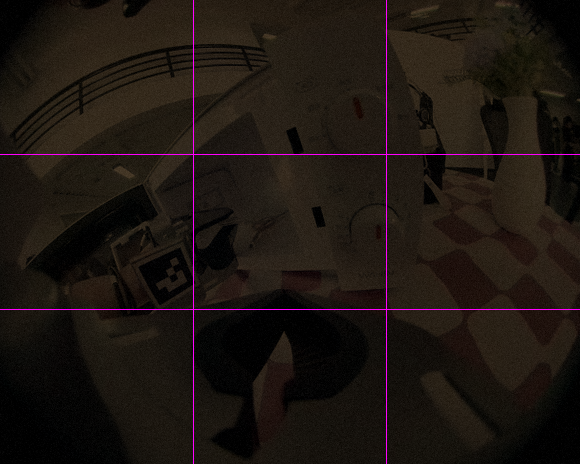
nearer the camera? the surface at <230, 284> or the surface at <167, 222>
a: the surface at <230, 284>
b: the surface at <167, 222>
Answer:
b: the surface at <167, 222>
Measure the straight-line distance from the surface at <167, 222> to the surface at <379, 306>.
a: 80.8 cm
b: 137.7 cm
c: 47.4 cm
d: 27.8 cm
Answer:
d: 27.8 cm
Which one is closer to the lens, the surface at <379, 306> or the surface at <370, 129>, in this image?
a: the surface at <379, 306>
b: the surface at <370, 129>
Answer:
b: the surface at <370, 129>
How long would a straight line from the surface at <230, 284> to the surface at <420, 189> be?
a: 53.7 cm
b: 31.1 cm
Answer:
b: 31.1 cm
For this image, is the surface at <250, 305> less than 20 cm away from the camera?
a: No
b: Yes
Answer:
b: Yes
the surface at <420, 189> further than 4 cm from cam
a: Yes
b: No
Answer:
a: Yes
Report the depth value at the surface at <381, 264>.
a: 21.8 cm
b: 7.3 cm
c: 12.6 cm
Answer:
c: 12.6 cm
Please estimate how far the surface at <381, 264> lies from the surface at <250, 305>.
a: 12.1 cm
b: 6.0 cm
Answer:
a: 12.1 cm
